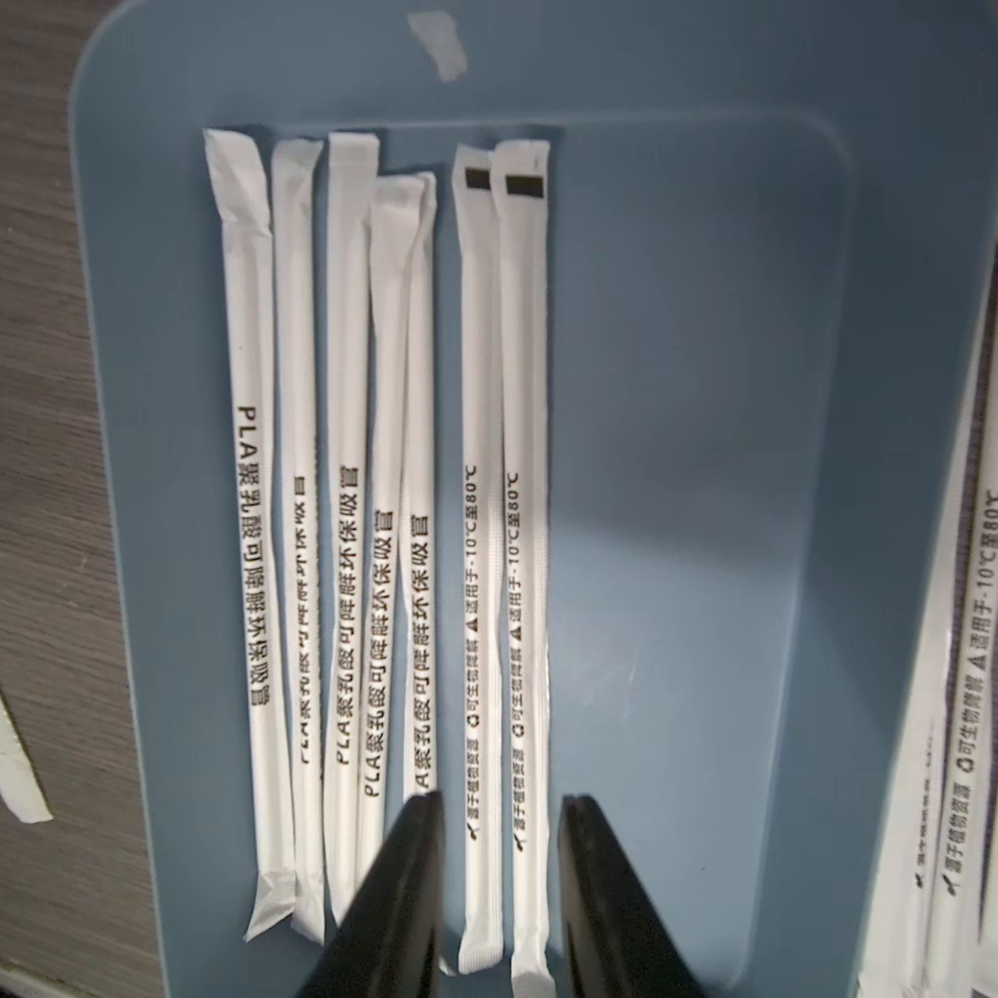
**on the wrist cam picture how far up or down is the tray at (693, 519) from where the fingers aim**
up 1.6cm

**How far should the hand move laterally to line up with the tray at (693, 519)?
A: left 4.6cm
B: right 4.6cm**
B: right 4.6cm

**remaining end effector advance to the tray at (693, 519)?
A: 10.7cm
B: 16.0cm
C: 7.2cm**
C: 7.2cm

